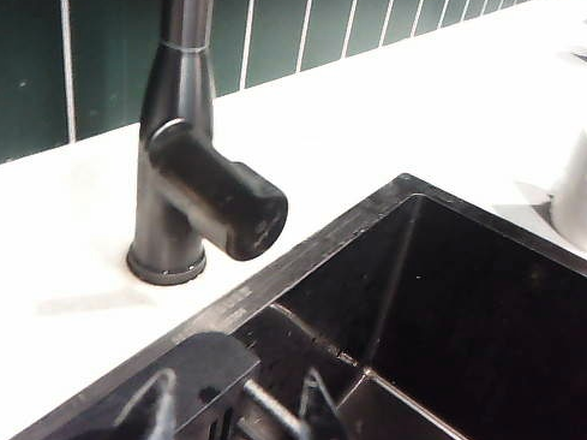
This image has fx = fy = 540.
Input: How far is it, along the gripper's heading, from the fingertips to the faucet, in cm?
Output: 16.2
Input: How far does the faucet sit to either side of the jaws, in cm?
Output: 4.0 left
